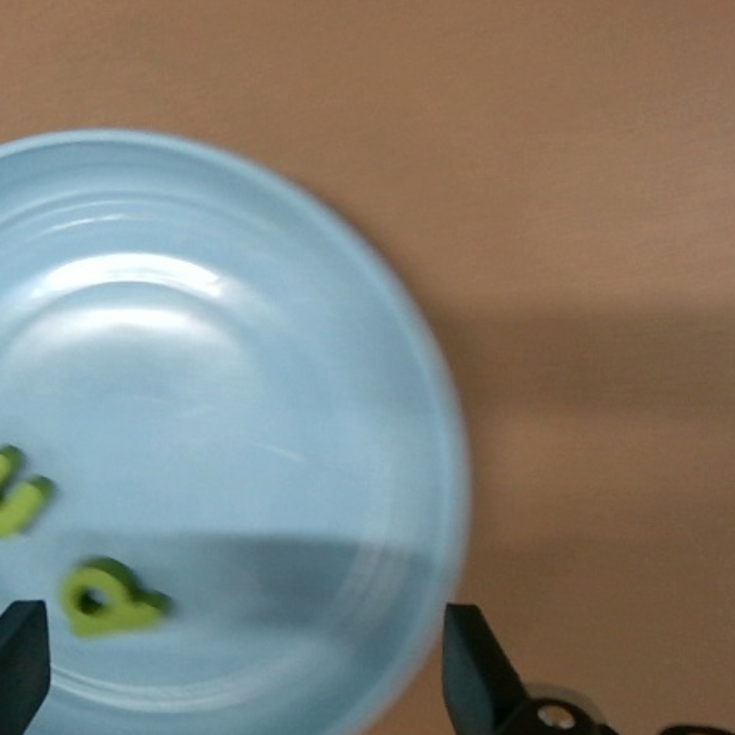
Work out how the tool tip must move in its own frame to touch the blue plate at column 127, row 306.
Left: 3.9 cm; up: 8.3 cm; forward: 4.9 cm

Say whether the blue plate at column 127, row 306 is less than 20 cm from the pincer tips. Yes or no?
Yes

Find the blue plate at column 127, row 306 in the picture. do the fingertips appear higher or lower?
Lower

